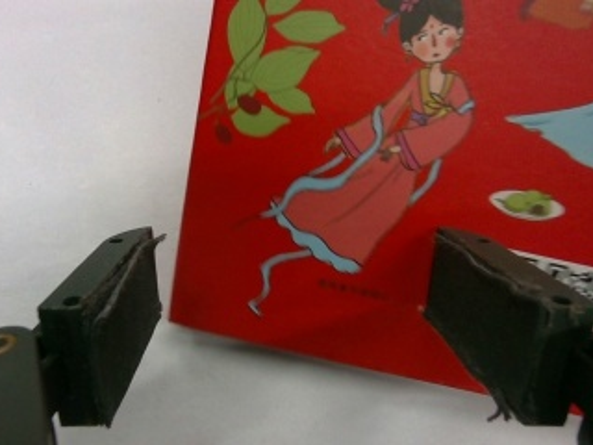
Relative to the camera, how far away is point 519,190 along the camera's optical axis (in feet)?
0.304

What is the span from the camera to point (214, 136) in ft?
0.304

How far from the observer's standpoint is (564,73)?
10.4cm

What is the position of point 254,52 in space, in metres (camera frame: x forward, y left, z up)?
(0.105, 0.011, 0.044)

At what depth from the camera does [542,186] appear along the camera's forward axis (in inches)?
3.78

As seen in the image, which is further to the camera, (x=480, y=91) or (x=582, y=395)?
(x=480, y=91)

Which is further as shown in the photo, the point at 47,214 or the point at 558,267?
the point at 47,214

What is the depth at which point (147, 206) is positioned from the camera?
0.148 metres

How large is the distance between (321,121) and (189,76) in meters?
0.126

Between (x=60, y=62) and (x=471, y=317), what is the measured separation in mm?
200

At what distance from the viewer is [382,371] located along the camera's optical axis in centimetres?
12.1

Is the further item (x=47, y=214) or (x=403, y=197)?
(x=47, y=214)

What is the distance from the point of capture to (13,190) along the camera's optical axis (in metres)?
0.138

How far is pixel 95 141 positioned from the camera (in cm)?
15.9

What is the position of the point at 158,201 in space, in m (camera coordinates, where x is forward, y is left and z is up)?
(0.150, 0.053, 0.008)

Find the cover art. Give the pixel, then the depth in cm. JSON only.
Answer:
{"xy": [388, 139], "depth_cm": 10.5}

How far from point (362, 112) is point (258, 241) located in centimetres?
4.0

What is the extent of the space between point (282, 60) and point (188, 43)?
129 millimetres
